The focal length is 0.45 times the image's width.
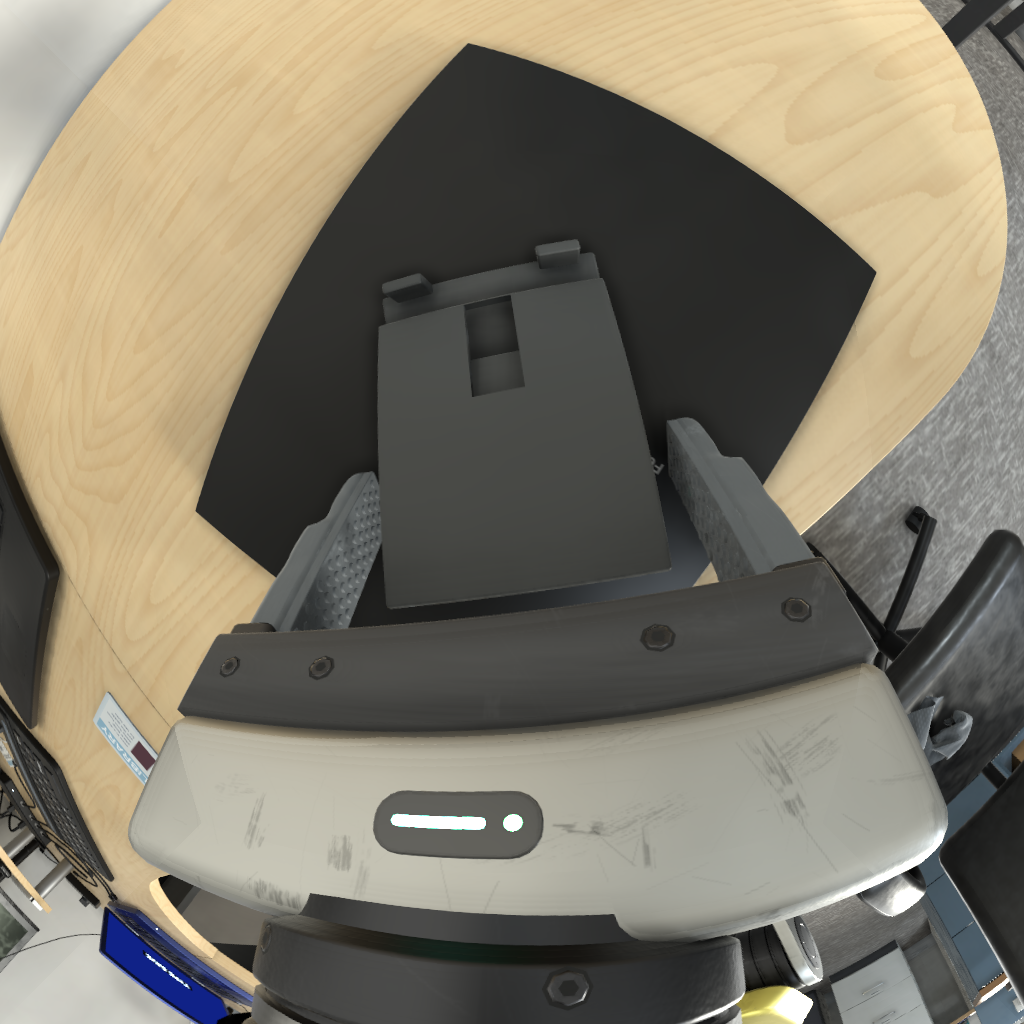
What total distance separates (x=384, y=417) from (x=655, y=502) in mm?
84

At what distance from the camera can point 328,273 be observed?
0.154 m

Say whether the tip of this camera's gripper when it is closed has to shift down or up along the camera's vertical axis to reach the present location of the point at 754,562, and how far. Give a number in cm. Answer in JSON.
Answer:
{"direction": "down", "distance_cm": 2.4}

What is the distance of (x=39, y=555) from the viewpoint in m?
0.211

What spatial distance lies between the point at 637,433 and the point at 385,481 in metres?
0.073

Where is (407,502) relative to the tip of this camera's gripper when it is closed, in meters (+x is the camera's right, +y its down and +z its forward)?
(-0.032, 0.011, -0.024)

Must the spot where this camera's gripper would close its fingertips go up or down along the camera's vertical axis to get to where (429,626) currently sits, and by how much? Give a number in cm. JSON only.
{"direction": "down", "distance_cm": 3.1}

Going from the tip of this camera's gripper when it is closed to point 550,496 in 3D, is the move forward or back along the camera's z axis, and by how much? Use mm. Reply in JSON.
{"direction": "back", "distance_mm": 31}

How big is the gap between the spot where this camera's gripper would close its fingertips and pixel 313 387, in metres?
0.088

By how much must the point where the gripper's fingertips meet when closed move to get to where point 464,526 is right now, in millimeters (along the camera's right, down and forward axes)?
(-16, 18, -28)

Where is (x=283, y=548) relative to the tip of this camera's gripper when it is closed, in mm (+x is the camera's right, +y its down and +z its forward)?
(-100, 29, 27)

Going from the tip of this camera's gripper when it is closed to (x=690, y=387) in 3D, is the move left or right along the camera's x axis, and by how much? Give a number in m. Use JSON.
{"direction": "right", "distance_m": 0.060}

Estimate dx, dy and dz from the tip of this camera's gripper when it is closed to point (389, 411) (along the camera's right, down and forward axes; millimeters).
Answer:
(-41, -17, -15)

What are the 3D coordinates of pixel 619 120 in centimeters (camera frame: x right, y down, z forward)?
(4.2, -15.1, 12.9)

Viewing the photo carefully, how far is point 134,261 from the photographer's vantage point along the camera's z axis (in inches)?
6.89

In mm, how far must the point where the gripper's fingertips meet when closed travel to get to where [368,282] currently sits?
93

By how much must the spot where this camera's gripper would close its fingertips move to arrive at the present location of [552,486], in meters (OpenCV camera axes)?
(0.008, 0.007, -0.030)

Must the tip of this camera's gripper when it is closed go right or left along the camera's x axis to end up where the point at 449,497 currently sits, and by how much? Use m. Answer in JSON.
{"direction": "left", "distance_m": 0.020}

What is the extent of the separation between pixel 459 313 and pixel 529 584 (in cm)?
9.0

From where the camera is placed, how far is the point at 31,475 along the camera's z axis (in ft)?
0.712
